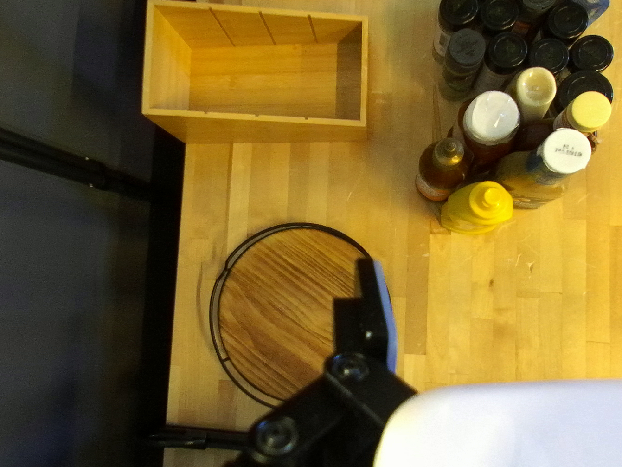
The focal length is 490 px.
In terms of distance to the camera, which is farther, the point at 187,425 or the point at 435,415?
the point at 187,425

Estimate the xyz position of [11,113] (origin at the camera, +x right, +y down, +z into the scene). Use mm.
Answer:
(-378, -151, 621)

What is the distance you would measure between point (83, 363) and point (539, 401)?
78.1cm

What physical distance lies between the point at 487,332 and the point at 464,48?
35.2cm

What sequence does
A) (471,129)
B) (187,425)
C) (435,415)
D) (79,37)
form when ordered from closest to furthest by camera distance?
1. (435,415)
2. (471,129)
3. (187,425)
4. (79,37)

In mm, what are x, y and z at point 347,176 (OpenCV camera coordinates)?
(51, -79, 680)

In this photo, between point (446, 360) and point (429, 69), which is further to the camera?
point (429, 69)

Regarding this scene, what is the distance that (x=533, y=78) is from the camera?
0.521 metres

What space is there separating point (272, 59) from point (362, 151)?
187 mm

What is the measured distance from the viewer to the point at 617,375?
60.0cm

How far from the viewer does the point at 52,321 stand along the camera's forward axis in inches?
26.67

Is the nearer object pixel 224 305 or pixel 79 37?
pixel 224 305

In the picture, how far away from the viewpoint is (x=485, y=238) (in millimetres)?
643

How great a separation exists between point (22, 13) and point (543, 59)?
0.640 metres

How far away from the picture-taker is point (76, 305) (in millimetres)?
725

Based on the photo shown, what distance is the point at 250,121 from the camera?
2.001ft

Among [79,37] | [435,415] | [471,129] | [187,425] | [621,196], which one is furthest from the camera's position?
[79,37]

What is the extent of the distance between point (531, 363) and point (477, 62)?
0.378 metres

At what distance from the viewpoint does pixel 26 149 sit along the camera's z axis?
2.074 ft

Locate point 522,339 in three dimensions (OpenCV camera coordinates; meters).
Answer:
(0.273, 0.136, 0.623)

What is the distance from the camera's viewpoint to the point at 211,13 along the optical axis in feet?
2.039

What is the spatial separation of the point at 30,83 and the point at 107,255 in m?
0.282

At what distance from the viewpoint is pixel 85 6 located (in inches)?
29.12
